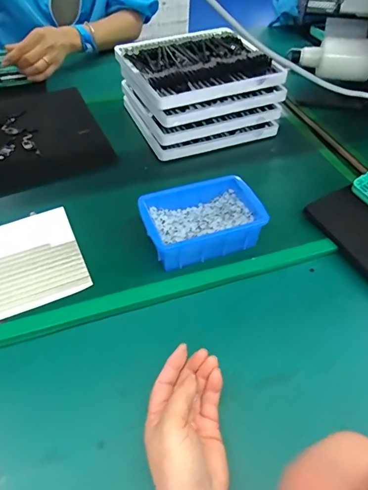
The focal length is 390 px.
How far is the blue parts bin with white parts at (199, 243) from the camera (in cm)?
50.9
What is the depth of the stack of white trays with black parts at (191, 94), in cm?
66.6
